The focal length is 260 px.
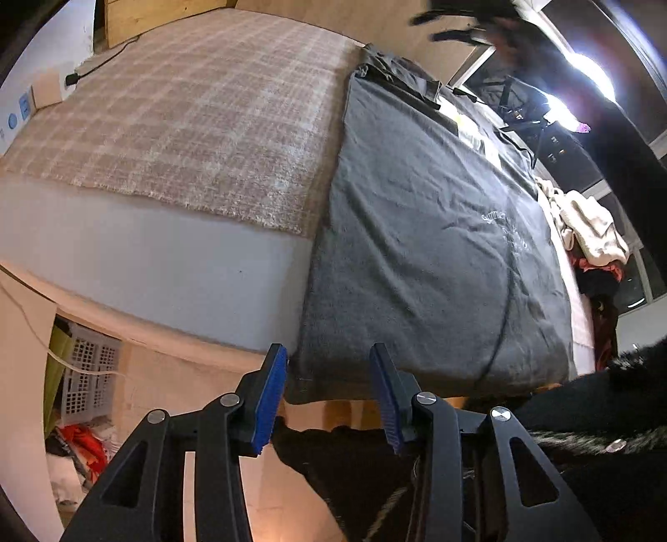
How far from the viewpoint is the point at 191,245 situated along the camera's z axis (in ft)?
0.471

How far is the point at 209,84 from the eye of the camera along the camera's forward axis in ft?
0.630

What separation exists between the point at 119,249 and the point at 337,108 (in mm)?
264

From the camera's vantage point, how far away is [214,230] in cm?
15.2

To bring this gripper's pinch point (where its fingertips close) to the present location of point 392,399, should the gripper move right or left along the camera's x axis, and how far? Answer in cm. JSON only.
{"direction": "right", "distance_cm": 2.2}

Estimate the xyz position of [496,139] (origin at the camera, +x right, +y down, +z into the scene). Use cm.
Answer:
(43.5, -36.9, 48.9)

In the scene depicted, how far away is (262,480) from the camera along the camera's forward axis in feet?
2.258

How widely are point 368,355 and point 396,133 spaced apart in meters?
0.257

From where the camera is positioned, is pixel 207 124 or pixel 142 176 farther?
pixel 207 124

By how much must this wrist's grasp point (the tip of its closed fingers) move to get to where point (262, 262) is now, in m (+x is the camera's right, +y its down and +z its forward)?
(-0.043, -0.047, 0.029)

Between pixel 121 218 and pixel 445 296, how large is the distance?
0.853 ft

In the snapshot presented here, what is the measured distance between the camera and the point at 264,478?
69.5 centimetres

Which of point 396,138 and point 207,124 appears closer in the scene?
point 207,124

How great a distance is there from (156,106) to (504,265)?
0.420 meters

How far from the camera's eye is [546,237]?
402mm

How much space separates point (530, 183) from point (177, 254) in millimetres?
723

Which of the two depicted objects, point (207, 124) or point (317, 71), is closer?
point (207, 124)

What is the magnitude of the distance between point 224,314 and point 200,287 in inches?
0.86

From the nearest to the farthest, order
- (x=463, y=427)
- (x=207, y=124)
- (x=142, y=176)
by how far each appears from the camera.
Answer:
(x=463, y=427) → (x=142, y=176) → (x=207, y=124)

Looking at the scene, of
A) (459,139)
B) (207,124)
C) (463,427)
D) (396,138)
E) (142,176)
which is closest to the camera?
(463,427)

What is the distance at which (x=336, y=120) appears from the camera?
23.9 centimetres

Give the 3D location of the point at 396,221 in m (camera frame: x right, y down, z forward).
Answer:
(0.057, -0.051, 0.211)

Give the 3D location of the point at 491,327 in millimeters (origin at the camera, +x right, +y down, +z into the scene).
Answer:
(161, 47, 216)

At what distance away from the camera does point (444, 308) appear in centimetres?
20.1

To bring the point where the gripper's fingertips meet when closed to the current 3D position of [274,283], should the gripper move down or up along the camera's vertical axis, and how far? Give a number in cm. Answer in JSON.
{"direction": "up", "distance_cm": 3.3}

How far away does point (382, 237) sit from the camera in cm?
19.9

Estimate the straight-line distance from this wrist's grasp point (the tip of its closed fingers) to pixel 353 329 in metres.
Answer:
0.038
